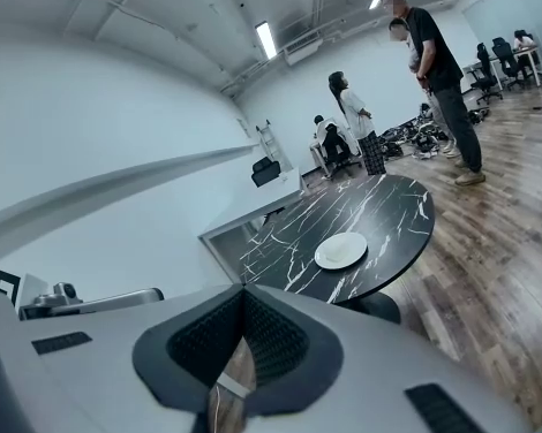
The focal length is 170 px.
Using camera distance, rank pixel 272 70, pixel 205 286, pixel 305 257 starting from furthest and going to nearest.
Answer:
1. pixel 272 70
2. pixel 205 286
3. pixel 305 257

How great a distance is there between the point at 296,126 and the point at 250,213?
3871 millimetres

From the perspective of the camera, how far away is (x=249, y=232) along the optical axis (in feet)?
7.88

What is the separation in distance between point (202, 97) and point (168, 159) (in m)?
2.08

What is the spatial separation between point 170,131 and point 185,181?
1.920 feet

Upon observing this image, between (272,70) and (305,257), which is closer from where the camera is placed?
(305,257)

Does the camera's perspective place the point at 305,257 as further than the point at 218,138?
No

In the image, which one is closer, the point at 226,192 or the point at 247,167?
the point at 226,192

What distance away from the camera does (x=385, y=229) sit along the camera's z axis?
478 mm

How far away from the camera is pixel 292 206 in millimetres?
1073

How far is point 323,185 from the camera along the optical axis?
3.43 metres

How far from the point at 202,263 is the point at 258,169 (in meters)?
1.81

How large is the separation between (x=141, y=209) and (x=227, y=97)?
4246mm

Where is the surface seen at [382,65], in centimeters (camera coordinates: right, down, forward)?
(293.1, -361.8, 312.6)

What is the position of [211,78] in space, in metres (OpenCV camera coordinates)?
(-1.206, -2.962, 2.942)

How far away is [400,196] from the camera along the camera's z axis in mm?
565

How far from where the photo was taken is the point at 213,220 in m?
1.76

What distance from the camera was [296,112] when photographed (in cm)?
414.0

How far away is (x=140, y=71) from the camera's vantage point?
1.30 m

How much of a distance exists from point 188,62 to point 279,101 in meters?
2.62

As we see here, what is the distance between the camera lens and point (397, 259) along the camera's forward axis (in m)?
0.37

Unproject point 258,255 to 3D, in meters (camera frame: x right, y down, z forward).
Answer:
(-0.050, 0.167, 0.749)

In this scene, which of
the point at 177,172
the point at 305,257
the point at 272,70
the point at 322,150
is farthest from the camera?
the point at 272,70
